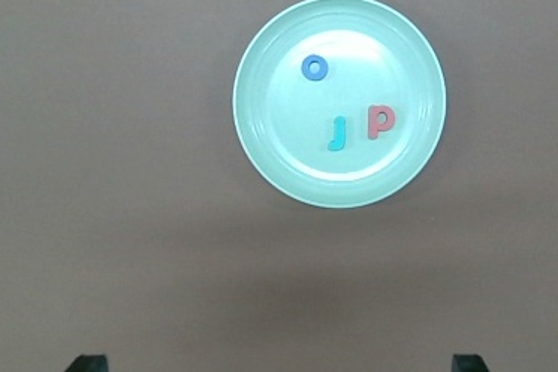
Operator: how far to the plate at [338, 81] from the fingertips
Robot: 0.413 meters
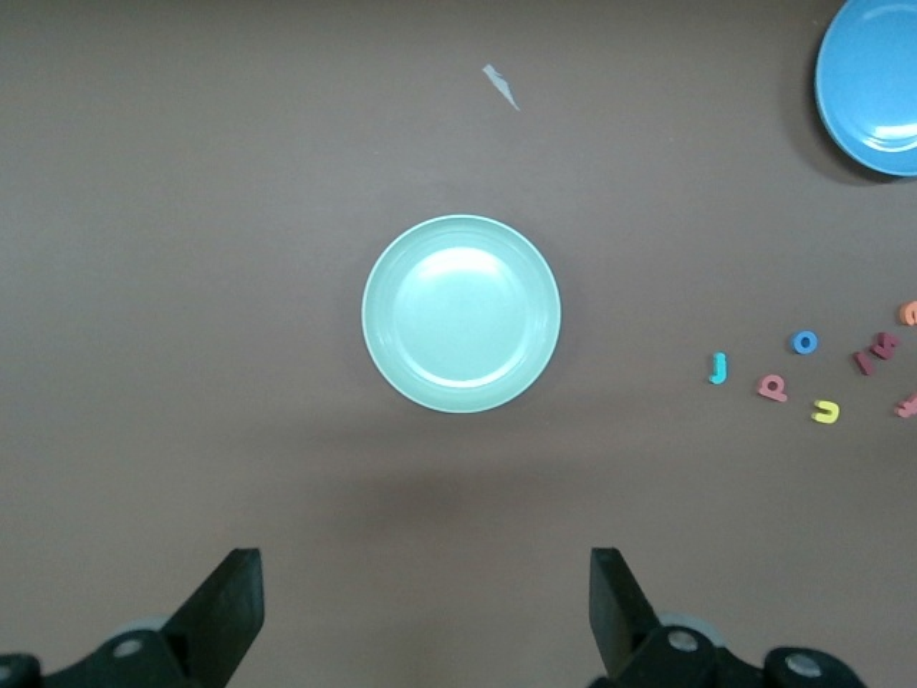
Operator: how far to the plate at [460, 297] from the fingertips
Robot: 0.424 meters
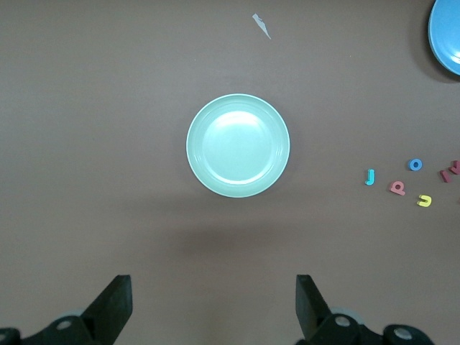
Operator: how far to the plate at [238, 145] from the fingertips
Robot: 0.407 meters
